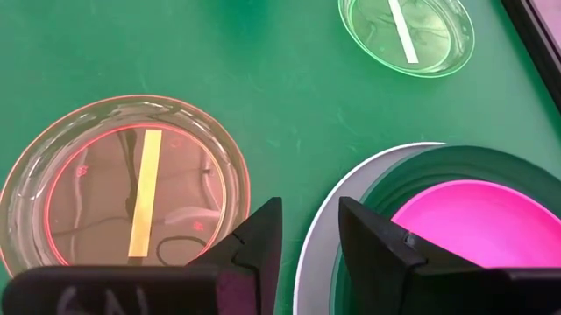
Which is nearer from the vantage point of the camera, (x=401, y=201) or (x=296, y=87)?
(x=401, y=201)

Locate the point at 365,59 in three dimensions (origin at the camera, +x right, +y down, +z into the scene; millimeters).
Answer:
(84, -100, 287)

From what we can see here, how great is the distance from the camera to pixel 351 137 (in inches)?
9.91

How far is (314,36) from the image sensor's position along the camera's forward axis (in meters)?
0.285

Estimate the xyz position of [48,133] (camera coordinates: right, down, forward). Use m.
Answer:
(-0.170, -0.018, 0.205)

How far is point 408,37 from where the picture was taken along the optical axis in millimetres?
308

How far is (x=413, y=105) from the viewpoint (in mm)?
277

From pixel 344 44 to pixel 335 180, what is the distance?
146 mm

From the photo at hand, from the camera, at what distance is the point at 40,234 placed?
180mm

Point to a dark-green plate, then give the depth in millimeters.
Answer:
(456, 166), 219 millimeters

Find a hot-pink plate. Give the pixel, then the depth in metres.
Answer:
(474, 218), 0.217 metres

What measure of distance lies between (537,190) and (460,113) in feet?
0.313

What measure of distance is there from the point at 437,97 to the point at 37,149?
34.6cm

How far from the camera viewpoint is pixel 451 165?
0.218 meters

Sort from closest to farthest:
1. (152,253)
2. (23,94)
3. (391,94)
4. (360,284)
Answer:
(360,284)
(152,253)
(23,94)
(391,94)

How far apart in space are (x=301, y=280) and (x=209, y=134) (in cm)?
12.8

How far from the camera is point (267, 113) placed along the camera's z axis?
0.245 meters

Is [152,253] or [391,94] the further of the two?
[391,94]

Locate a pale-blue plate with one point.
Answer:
[337, 192]

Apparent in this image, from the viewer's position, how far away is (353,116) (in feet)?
0.853
